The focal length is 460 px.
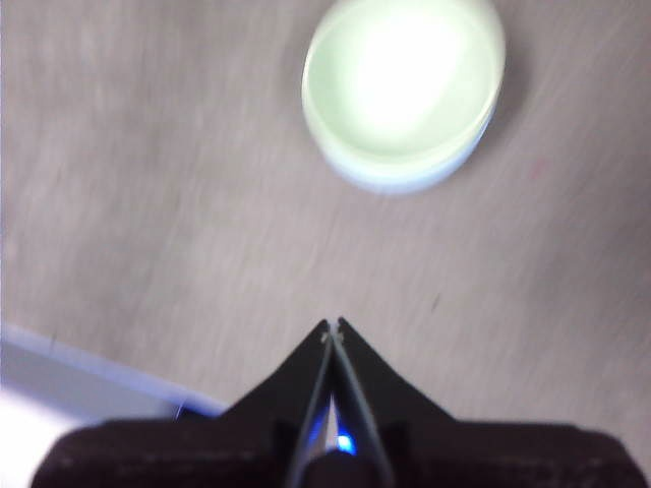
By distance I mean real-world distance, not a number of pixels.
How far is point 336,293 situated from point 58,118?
1.161ft

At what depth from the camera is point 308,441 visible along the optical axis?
0.087m

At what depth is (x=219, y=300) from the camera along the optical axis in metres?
0.409

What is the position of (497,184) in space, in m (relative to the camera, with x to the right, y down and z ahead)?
(0.137, -0.048, 0.383)

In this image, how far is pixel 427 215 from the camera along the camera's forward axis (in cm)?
38.9

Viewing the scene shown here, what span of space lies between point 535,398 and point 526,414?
0.014 metres

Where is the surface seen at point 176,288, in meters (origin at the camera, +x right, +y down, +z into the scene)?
(-0.143, 0.042, 0.419)

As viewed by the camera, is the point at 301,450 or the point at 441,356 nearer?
the point at 301,450

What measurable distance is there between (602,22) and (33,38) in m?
0.585

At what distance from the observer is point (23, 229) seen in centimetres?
46.5

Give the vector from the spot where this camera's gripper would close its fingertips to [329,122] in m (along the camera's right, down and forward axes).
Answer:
(-0.003, -0.120, 0.225)

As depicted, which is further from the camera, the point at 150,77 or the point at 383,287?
the point at 150,77

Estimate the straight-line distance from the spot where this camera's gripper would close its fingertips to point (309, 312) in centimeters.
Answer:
26.1

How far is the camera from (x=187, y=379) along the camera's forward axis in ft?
1.305

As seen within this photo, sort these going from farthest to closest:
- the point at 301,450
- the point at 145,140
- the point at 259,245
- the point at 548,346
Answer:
the point at 145,140 → the point at 259,245 → the point at 548,346 → the point at 301,450

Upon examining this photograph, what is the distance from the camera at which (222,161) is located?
43.8cm

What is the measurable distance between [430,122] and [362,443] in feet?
1.118

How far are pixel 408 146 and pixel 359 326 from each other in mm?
154

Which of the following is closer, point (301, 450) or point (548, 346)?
point (301, 450)

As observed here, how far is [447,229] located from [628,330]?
0.151m

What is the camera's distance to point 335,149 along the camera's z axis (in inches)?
13.30

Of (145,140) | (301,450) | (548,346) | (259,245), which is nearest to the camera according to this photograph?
(301,450)

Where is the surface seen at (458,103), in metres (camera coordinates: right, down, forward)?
(0.097, -0.109, 0.359)

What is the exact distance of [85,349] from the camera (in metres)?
0.422

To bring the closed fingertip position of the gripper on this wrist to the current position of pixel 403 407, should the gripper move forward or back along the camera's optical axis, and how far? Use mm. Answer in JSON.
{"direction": "back", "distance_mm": 50}

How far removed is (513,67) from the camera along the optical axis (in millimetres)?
402

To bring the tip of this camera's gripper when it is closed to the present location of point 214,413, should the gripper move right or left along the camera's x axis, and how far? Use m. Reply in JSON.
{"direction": "left", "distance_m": 0.100}
